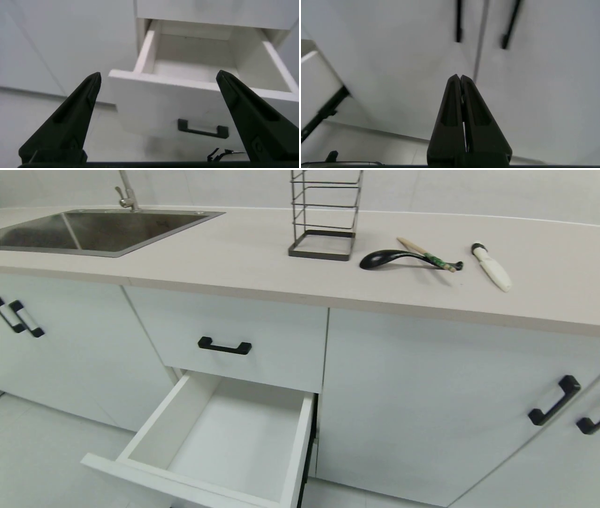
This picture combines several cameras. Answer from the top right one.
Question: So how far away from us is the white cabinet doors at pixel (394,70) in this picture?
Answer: That's 15 inches.

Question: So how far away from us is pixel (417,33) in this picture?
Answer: That's 12 inches.

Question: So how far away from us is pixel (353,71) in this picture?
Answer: That's 16 inches.

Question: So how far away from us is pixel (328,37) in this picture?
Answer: That's 14 inches.

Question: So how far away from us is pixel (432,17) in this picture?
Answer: That's 11 inches.

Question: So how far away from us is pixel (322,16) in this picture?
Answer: That's 12 inches.

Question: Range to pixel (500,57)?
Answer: I'd say 12 inches.

